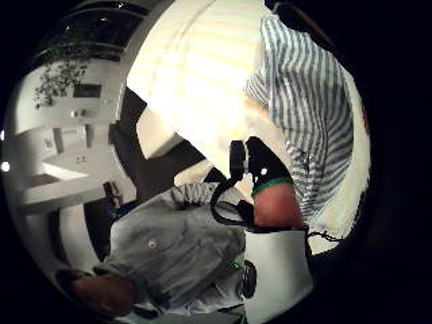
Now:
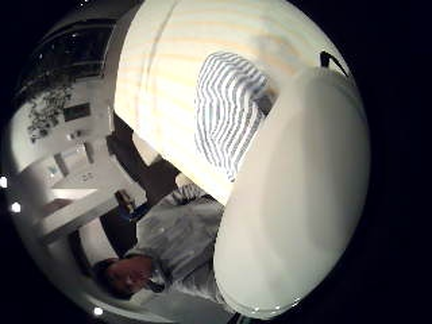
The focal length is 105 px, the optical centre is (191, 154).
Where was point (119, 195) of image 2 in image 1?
[108, 186]
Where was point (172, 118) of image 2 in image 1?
[206, 73]
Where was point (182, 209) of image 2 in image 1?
[182, 216]
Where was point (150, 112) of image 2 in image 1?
[174, 72]
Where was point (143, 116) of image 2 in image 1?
[162, 79]
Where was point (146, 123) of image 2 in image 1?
[164, 86]
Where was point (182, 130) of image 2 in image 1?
[220, 87]
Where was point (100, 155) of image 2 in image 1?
[99, 142]
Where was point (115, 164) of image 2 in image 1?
[112, 153]
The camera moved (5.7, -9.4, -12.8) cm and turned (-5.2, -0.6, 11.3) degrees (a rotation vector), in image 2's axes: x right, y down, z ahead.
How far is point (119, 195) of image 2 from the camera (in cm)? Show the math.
In image 1: (108, 186)
Lens distortion: too large to triangulate
Estimated depth ≈ 206.7 cm
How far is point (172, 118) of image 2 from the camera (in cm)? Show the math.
In image 1: (206, 73)
Lens distortion: too large to triangulate
Estimated depth ≈ 31.0 cm
